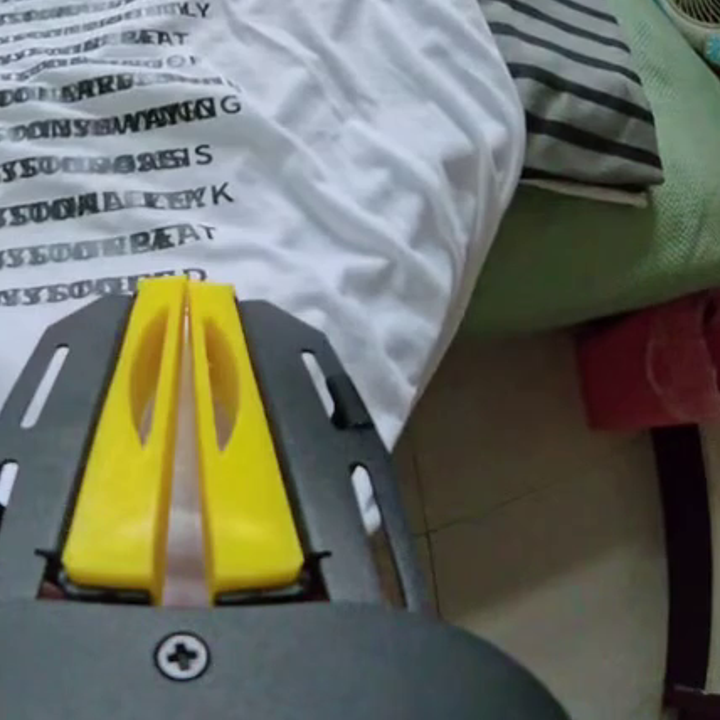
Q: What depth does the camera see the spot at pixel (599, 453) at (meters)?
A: I'd say 0.975 m.
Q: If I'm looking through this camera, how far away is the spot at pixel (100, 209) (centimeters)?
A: I'd estimate 19.9 cm.
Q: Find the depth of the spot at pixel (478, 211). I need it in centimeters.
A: Looks like 25.6 cm.
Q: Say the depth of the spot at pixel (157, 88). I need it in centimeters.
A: About 21.4 cm from the camera.
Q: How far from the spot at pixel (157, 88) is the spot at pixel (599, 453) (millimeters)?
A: Best guess: 1046 mm.
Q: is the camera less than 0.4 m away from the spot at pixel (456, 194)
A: Yes.
